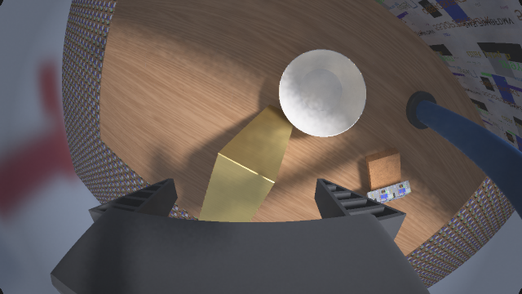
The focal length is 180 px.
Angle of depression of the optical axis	61 degrees
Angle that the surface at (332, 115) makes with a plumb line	33 degrees
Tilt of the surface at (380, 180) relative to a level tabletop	0 degrees
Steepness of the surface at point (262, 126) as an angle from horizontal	90 degrees
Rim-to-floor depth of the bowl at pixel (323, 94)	0.068m
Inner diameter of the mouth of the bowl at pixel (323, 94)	0.161m
